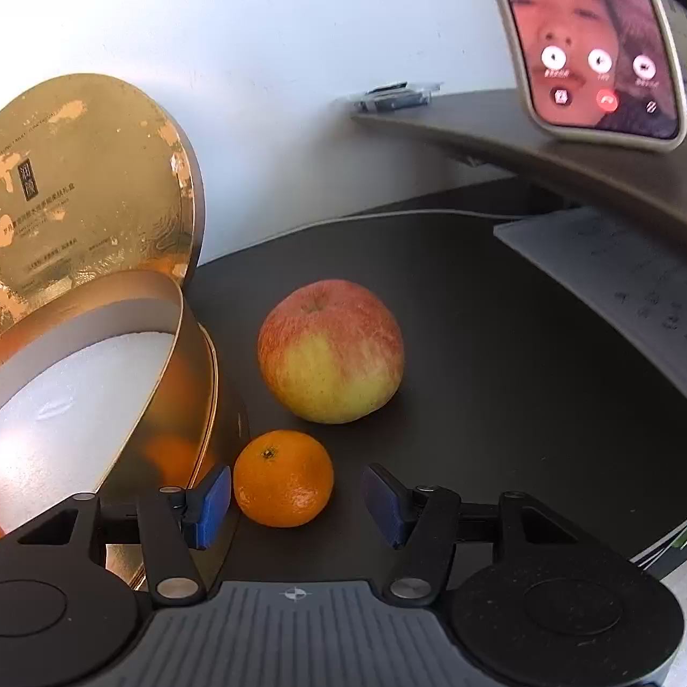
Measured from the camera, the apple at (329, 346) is 18.3 centimeters away.
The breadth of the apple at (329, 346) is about 7.2 centimeters.
